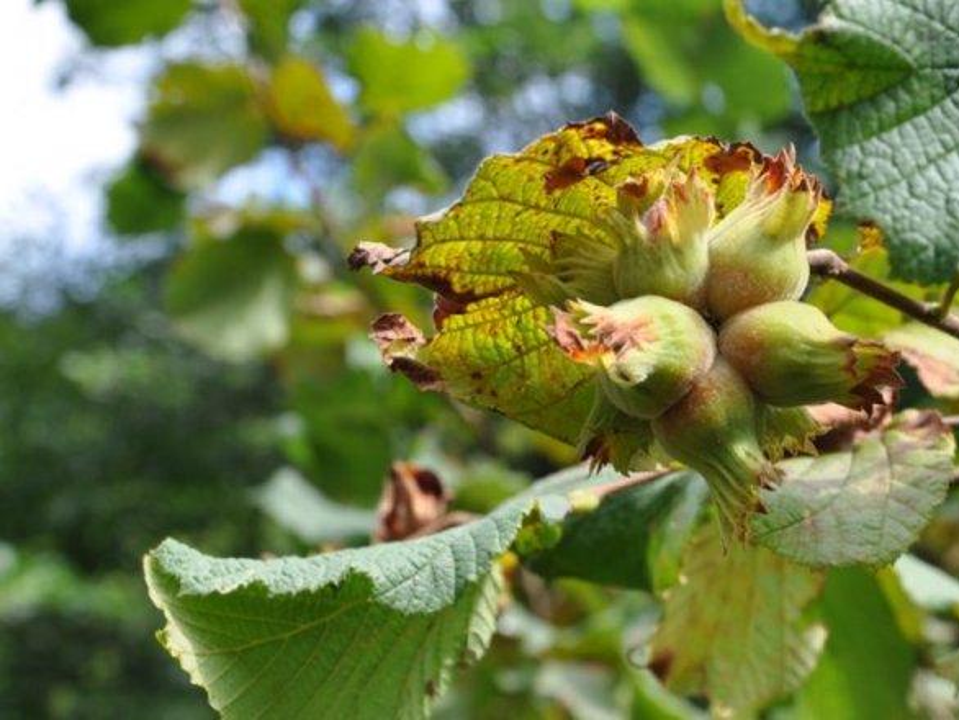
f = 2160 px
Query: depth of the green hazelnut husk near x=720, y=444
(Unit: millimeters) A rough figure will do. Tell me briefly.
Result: The green hazelnut husk near x=720, y=444 lies at roughly 351 mm from the camera.
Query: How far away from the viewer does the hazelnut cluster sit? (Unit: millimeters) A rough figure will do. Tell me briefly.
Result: The hazelnut cluster has a depth from the camera of 356 mm.
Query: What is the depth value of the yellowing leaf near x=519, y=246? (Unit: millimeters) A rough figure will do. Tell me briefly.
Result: The yellowing leaf near x=519, y=246 has a depth from the camera of 384 mm.
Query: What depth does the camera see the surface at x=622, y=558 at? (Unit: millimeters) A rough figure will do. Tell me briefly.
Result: The surface at x=622, y=558 appears at a camera distance of 490 mm.
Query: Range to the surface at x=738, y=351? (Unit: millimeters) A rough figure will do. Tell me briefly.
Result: The surface at x=738, y=351 appears at a camera distance of 353 mm.
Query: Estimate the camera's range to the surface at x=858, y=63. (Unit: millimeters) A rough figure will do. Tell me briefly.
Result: The camera is separated from the surface at x=858, y=63 by 362 mm.
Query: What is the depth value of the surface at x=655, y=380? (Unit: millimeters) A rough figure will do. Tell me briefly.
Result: The depth of the surface at x=655, y=380 is 343 mm.
